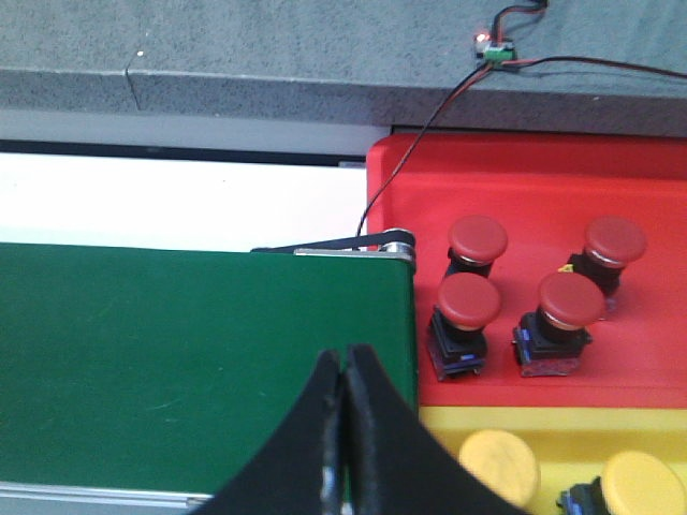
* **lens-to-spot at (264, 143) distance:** 50 centimeters
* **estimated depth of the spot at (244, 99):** 44 centimeters
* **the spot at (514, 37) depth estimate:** 47 centimeters
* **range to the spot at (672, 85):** 42 centimeters
